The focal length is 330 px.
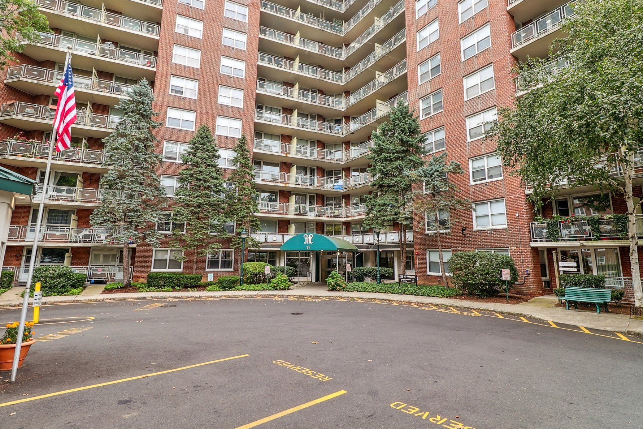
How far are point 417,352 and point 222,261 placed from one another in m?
20.2

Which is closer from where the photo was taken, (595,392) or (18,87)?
(595,392)

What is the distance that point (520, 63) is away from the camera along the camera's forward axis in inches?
629

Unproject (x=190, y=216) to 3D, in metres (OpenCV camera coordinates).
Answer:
(-8.94, 0.09, 22.40)

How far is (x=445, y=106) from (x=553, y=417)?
21.4 metres

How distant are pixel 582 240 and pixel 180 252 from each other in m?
23.8

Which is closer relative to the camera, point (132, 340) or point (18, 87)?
point (132, 340)

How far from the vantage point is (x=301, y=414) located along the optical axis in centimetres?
466

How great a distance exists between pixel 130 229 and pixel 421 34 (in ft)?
82.7

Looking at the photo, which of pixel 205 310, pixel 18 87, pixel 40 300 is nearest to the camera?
pixel 40 300

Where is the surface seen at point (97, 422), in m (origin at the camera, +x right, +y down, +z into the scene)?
(-2.98, 2.75, 4.46)

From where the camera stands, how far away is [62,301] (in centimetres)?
1680

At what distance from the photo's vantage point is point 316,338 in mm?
9103

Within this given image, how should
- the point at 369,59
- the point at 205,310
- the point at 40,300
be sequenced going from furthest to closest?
the point at 369,59 → the point at 205,310 → the point at 40,300

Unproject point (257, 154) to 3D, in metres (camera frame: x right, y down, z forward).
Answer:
(-5.58, -5.26, 28.44)

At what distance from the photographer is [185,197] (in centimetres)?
2224

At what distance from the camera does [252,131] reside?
1090 inches

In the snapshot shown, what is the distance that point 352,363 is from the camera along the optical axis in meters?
6.92

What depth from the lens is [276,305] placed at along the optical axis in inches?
633

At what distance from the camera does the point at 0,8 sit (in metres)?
15.6

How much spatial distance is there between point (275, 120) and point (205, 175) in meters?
9.65

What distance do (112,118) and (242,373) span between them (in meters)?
24.9
